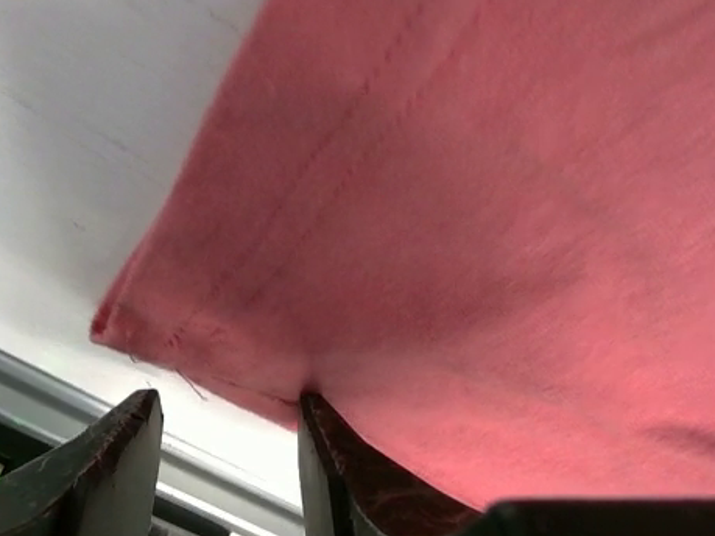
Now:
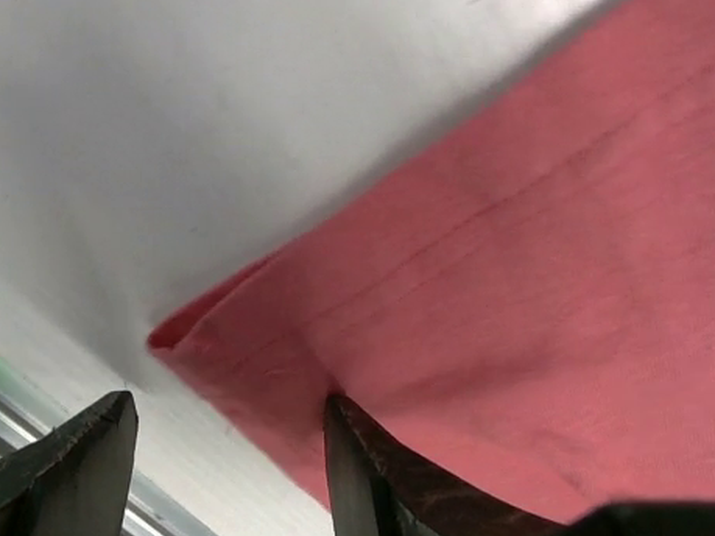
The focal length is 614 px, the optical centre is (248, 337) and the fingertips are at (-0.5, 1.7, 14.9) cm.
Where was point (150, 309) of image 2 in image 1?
[89, 293]
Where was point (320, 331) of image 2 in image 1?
[231, 295]
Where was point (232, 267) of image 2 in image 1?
[128, 247]
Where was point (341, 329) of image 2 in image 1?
[253, 289]
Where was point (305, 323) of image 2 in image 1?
[213, 290]
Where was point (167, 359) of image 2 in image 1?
[106, 344]
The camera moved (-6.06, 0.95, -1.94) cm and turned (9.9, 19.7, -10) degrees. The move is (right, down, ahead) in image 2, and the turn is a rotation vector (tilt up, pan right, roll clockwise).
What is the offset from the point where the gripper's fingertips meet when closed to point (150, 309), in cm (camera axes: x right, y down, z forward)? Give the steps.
In image 1: (89, 293)
Lens distortion: small
Corrected for the turn = (89, 293) rotated by (-9.9, -19.7, 10) degrees = (-166, 349)
Shift in x = -166 - 150 = -316 px
Pixels from centre = -166 - 248 = -414 px
Depth = (focal length · move right - pixels from centre · move ahead) / shift = (614 · (-6.06) - (-414) · (-1.94)) / (-316) = (-3720.84 - 803.16) / (-316) = -4524 / (-316) = 14.3 cm
Right of the camera = (x - centre x) · depth / focal length = (150 - 248) · 14.3 / 614 = -2.3 cm
Down from the camera = (y - centre y) · depth / focal length = (309 - 337) · 14.3 / 614 = -0.7 cm
Offset = (right, down, depth) - fingertips = (-2.3, -0.7, 14.3) - (-0.5, 1.7, 14.9) = (-1.8, -2.4, -0.6) cm
Between the fingers? no
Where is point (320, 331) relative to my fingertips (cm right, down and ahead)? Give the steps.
In image 1: (231, 295)
Lens distortion: small
Corrected for the turn = (231, 295) rotated by (-9.9, -19.7, 10) degrees = (8, 381)
Shift in x = 8 - 320 = -312 px
Pixels from centre = 8 - 248 = -240 px
Depth = (focal length · move right - pixels from centre · move ahead) / shift = (614 · (-6.06) - (-240) · (-1.94)) / (-312) = (-3720.84 - 465.6) / (-312) = -4186.44 / (-312) = 13.4 cm
Right of the camera = (x - centre x) · depth / focal length = (320 - 248) · 13.4 / 614 = 1.6 cm
Down from the camera = (y - centre y) · depth / focal length = (331 - 337) · 13.4 / 614 = -0.1 cm
Offset = (right, down, depth) - fingertips = (1.6, -0.1, 13.4) - (-0.5, 1.7, 14.9) = (2.1, -1.8, -1.5) cm
Between the fingers? no
